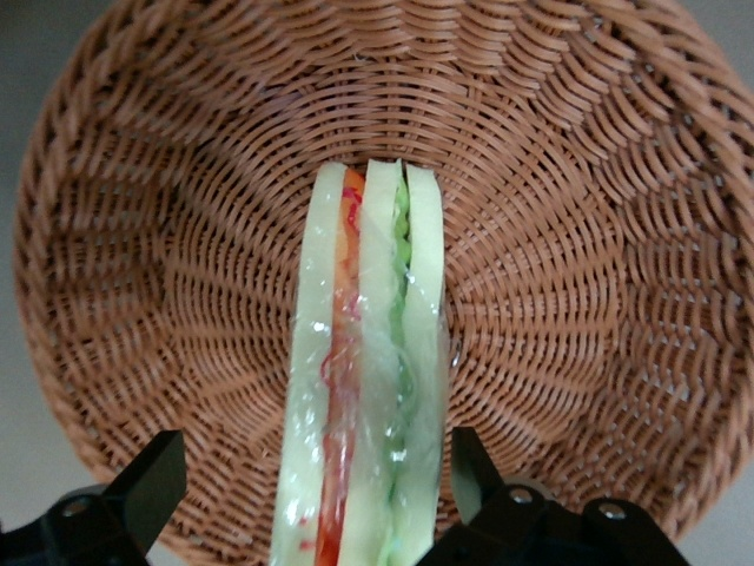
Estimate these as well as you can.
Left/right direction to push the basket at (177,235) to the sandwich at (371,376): right.
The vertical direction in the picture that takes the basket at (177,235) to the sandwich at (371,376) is down.
